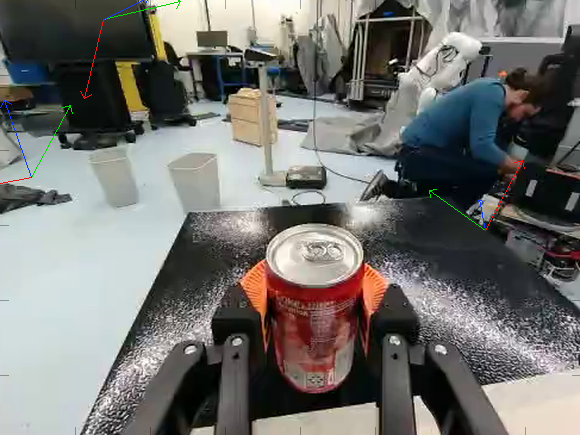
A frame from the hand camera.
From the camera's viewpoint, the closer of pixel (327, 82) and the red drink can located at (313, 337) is the red drink can located at (313, 337).
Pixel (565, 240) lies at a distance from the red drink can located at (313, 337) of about 5.6 feet.
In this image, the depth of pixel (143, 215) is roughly 7.1 feet.
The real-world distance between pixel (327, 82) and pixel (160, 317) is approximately 28.7 feet.
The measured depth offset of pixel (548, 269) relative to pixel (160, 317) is 3.3 feet.
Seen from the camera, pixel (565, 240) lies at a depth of 4.1 feet.
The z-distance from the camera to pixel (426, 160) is 5.4 feet.
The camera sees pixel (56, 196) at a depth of 8.0 feet.
